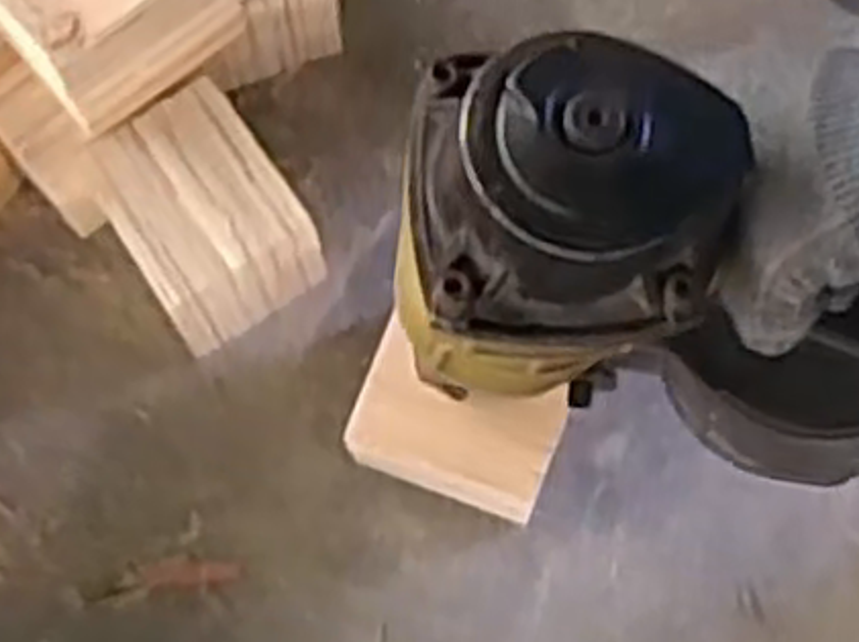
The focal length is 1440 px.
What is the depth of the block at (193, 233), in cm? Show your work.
Endpoints: (141, 114), (271, 317)
Physical size ≈ 12.2 cm
Apparent size = √((271 − 141)² + (317 − 114)²) = 241 px
Depth = focal length × physical size ÷ apparent size = 1440 × 12.2 ÷ 241 = 72.9 cm
